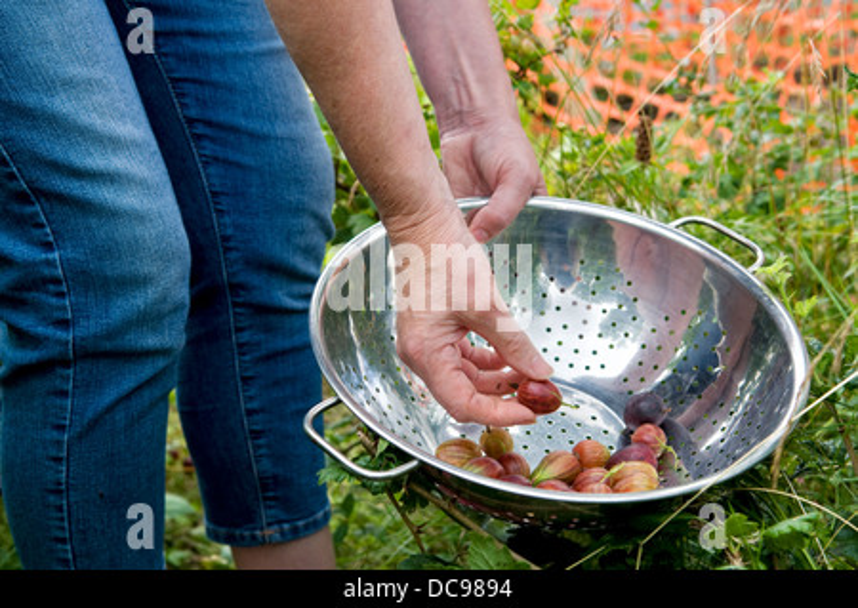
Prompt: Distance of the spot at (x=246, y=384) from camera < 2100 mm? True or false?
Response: true

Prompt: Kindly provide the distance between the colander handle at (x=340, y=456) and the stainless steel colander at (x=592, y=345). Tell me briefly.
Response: Around 307 mm.

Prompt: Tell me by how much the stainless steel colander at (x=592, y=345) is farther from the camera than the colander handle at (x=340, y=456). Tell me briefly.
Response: About 236 mm.

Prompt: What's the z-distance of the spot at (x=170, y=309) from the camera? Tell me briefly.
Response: The spot at (x=170, y=309) sits about 887 mm away.

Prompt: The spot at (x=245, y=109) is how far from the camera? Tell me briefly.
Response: Around 961 mm.

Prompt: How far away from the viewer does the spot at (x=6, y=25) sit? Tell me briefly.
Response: 809 mm or so.

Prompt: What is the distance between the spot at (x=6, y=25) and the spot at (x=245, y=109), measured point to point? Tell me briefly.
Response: roughly 199 mm

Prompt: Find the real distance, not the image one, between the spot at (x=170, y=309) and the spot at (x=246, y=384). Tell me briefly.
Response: ~147 mm

